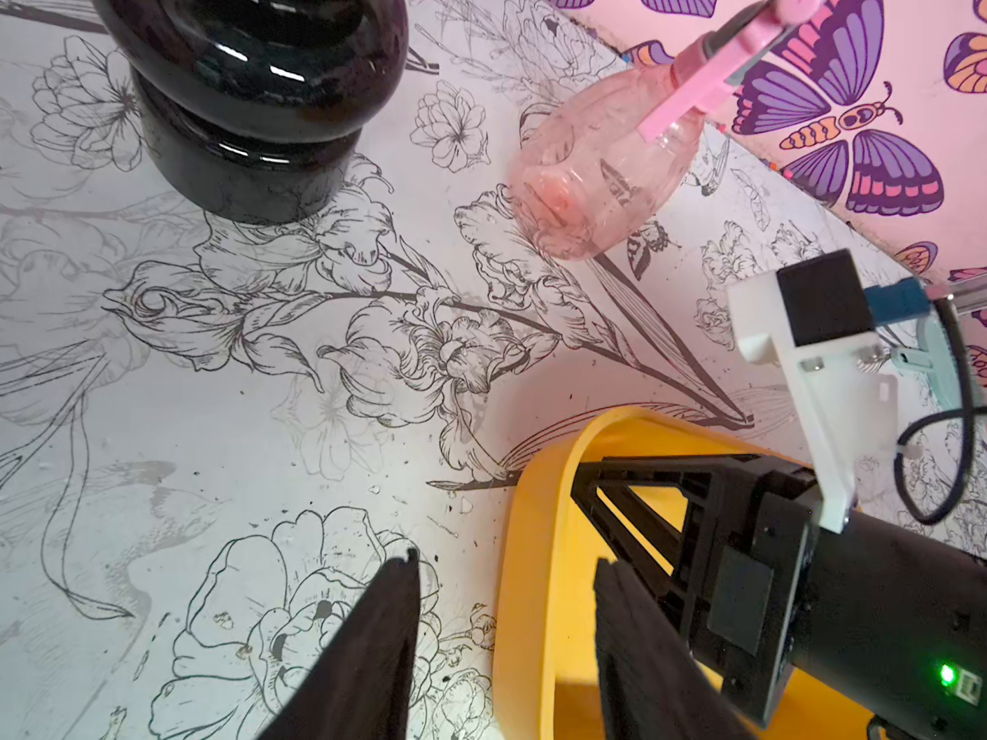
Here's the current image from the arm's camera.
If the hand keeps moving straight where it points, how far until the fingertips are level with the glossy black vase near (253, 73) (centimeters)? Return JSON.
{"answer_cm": 10.6}
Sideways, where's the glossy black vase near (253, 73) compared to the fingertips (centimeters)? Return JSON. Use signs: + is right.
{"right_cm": -8.2}
